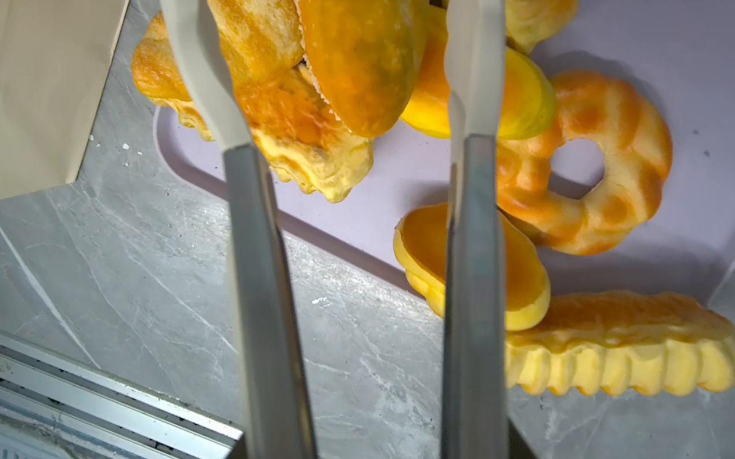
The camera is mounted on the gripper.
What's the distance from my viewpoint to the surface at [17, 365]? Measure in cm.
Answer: Approx. 34.9 cm
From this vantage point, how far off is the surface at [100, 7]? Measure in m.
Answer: Approx. 0.240 m
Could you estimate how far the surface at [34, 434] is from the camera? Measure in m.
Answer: Approx. 0.361 m
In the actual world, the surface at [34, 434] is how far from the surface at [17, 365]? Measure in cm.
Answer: Approx. 5.9 cm
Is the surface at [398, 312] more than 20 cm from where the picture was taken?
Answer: Yes
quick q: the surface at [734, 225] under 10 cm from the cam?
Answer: No
